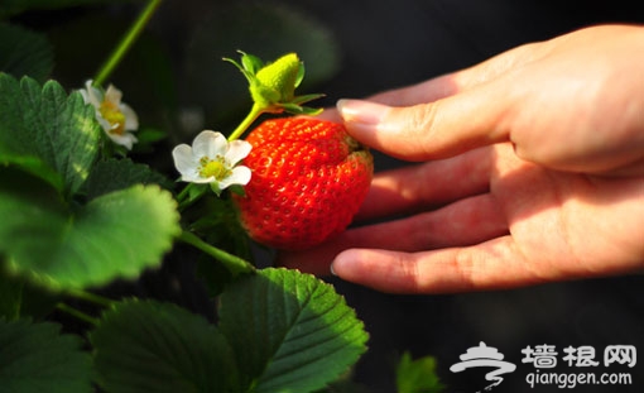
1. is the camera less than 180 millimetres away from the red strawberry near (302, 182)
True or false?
false
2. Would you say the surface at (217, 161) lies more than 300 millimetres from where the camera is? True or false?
true
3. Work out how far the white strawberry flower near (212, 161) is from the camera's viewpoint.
389 millimetres
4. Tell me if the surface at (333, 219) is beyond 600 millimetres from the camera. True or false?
false
